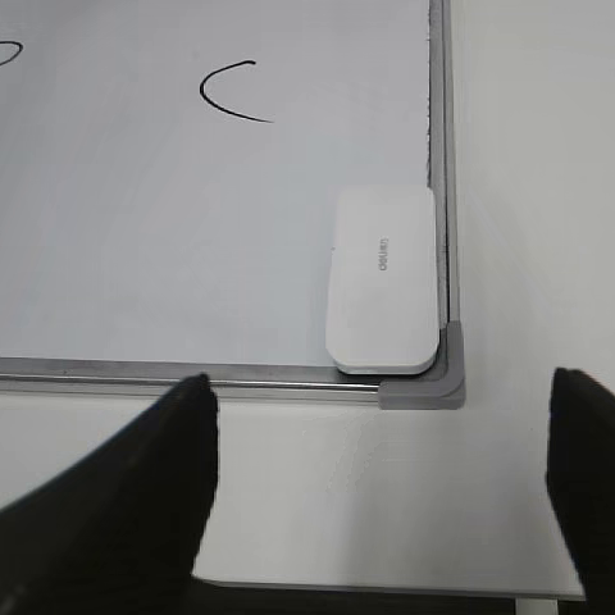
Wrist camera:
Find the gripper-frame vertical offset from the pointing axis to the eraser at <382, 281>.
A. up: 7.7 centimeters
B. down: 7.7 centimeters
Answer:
B
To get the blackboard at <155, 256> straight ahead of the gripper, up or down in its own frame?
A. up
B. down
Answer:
B
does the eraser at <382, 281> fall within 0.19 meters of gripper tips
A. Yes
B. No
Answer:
B
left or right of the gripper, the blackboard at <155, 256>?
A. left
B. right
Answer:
A
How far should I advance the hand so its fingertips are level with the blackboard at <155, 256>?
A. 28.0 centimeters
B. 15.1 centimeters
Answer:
A
